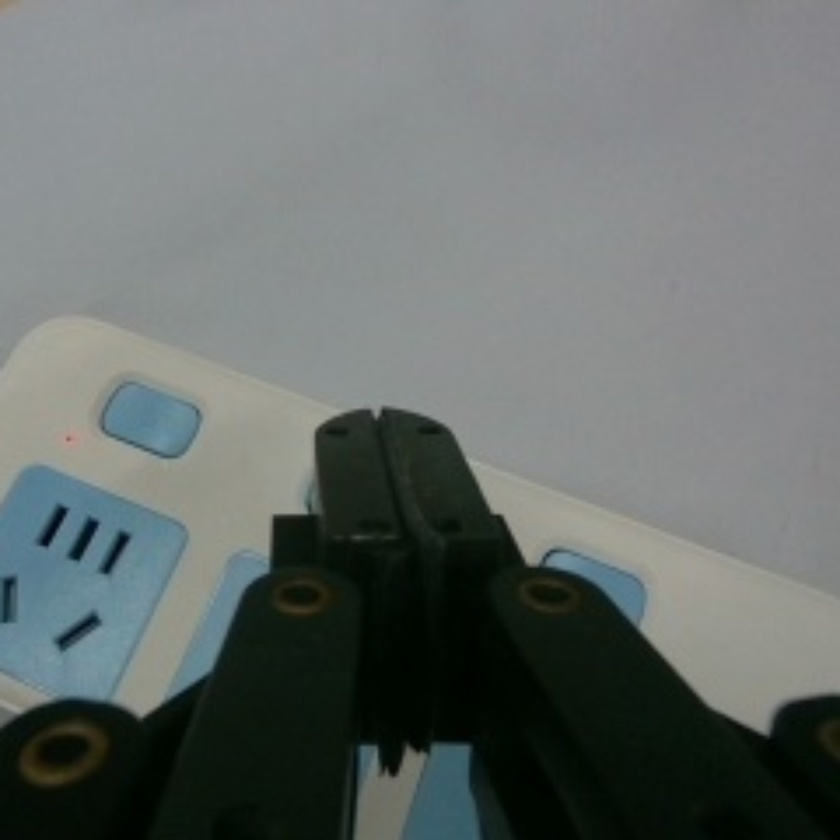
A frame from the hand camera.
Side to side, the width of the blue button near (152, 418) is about 0.4 inches.
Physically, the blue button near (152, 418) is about 0.7 inches in length.
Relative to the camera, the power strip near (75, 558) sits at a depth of 5.2 inches.
